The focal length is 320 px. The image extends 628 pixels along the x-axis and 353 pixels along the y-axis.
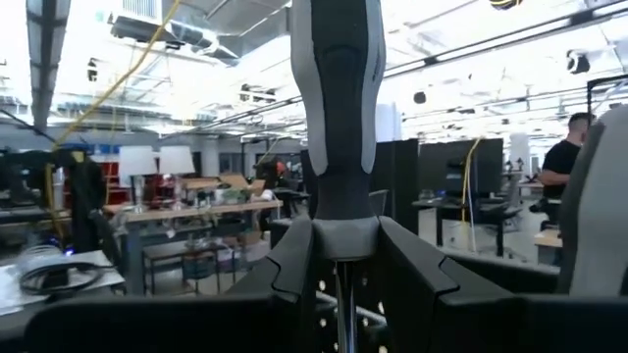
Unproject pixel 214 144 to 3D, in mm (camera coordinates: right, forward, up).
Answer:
(-1604, 4939, 538)

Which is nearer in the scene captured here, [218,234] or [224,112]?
[218,234]

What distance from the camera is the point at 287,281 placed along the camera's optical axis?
0.206 ft

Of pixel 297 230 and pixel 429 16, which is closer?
pixel 297 230

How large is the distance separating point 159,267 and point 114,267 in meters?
1.862

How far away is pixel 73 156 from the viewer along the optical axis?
3.325 feet

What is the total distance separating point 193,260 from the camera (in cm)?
258.3

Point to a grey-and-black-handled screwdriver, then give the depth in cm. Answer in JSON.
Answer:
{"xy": [336, 108], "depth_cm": 10.1}

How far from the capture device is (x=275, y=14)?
11.518ft

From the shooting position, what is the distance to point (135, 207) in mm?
2319

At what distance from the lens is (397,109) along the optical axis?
4.453m

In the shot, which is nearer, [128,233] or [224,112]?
[128,233]

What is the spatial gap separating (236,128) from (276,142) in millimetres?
651

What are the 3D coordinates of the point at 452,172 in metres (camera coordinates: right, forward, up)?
(1.144, 2.672, 0.060)

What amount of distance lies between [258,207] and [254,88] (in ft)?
9.276

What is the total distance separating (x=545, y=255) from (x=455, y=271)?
2641 mm

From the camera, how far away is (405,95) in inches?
174.59

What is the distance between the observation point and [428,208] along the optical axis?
284.5 cm
